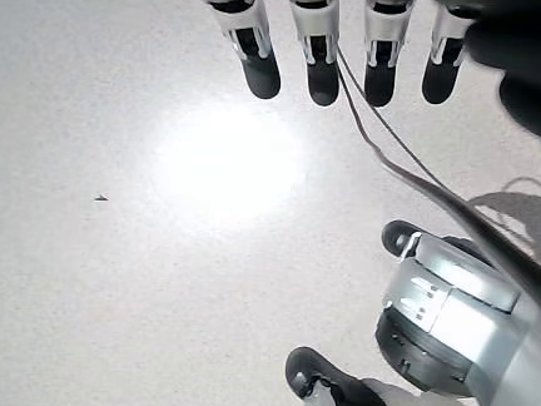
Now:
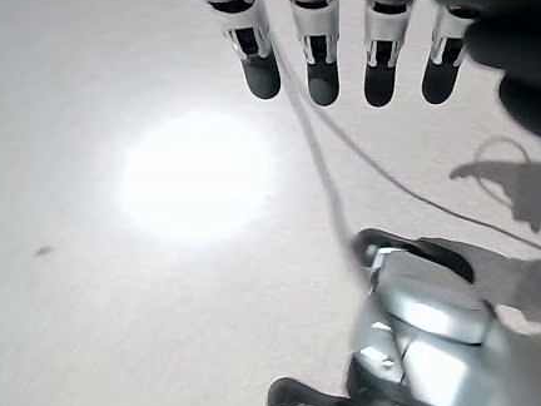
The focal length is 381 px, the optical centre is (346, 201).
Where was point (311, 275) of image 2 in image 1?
[339, 256]
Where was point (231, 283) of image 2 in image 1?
[264, 253]
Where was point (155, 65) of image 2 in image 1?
[223, 42]
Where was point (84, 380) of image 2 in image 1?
[120, 322]
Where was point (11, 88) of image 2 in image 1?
[93, 48]
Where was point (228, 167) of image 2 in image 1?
[276, 144]
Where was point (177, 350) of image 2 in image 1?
[206, 307]
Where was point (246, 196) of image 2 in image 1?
[288, 173]
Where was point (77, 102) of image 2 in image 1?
[149, 67]
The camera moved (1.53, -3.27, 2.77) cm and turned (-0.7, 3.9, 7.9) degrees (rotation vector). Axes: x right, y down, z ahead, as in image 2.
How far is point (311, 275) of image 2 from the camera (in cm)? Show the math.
In image 1: (339, 256)
Lens distortion: small
With the camera's turn undone = (339, 256) rotated by (0.7, -3.9, -7.9) degrees = (320, 254)
Disparity in y = 254 − 275 = -21 px
Pixels from centre = 254 − 201 = 53 px
Depth = (focal length × move down − pixels from centre × move ahead) ÷ disparity = (381 × (-3.27) − 53 × 2.77) ÷ (-21) = (-1245.87 − 146.81) ÷ (-21) = -1392.68 ÷ (-21) = 66.3 cm
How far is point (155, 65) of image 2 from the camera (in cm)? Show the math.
In image 1: (223, 42)
Lens distortion: small
With the camera's turn undone = (223, 42) rotated by (0.7, -3.9, -7.9) degrees = (171, 53)
Disparity in x = 171 − 155 = 16 px
Pixels from centre = 171 − 346 = -175 px
Depth = (focal length × move right − pixels from centre × move ahead) ÷ disparity = (381 × 1.53 − (-175) × 2.77) ÷ 16 = (582.93 − (-484.75)) ÷ 16 = 1067.68 ÷ 16 = 66.7 cm
